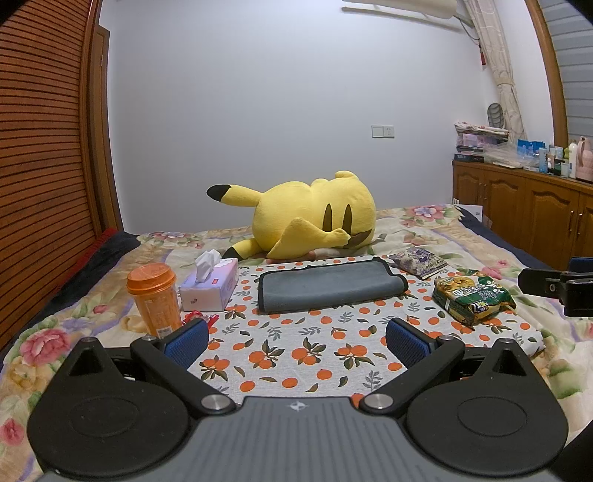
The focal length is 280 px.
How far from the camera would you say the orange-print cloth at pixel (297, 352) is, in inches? Close to 15.7 inches.
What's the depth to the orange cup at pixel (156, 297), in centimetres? Estimated at 36.3 centimetres.
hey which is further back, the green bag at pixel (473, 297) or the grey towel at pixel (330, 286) The grey towel is further away.
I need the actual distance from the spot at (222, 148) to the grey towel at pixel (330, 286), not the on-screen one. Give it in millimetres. Best guess: 1489 millimetres.
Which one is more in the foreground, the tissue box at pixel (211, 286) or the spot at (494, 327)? The spot at (494, 327) is the nearer one.
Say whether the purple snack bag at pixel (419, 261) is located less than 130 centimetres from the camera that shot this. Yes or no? Yes.
